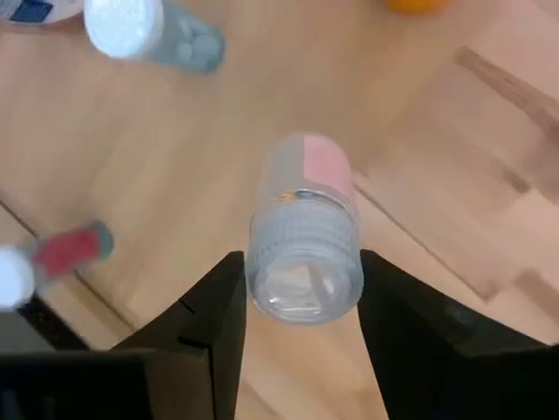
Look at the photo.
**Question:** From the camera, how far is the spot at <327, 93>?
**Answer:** 6.5 inches.

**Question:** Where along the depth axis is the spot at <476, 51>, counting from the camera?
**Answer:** 10.6 inches.

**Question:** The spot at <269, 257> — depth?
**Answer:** 3.5 inches.

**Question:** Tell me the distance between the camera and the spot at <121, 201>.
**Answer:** 8.2 inches.

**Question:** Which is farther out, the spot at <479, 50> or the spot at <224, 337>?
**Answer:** The spot at <479, 50>.

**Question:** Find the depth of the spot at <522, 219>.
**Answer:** 11.2 inches.

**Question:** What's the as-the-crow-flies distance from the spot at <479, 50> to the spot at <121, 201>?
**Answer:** 10.3 inches.

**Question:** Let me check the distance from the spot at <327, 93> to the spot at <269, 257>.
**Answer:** 4.0 inches.

